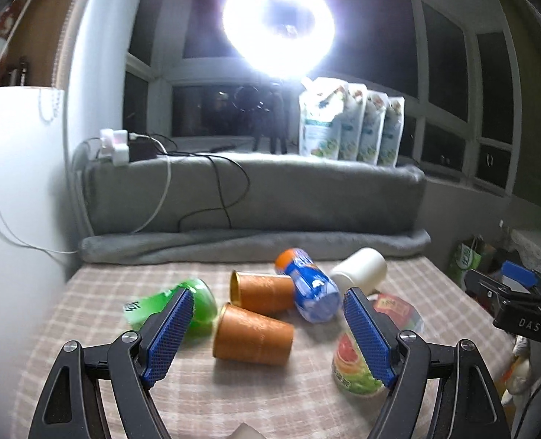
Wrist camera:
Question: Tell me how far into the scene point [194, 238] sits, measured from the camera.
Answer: Approx. 43.2 centimetres

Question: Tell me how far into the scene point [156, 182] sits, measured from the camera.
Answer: Approx. 40.3 centimetres

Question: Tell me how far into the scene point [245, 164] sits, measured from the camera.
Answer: Approx. 42.2 centimetres

